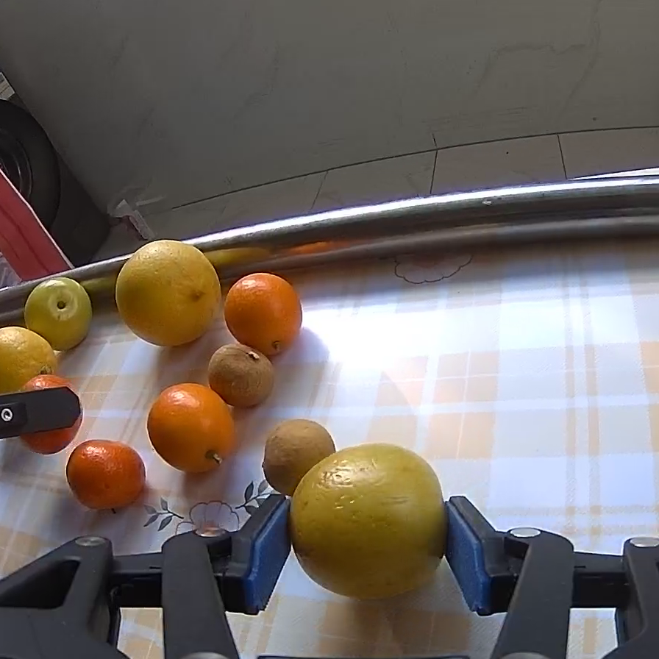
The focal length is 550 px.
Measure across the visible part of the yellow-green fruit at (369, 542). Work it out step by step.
Real size ≈ 3.8 cm
Edge pixels: (356, 446), (377, 598)
Apparent size = √((377 - 356)² + (598 - 446)²) = 153 px
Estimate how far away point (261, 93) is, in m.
1.21
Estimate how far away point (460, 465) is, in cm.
18.8
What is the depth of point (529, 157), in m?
1.13
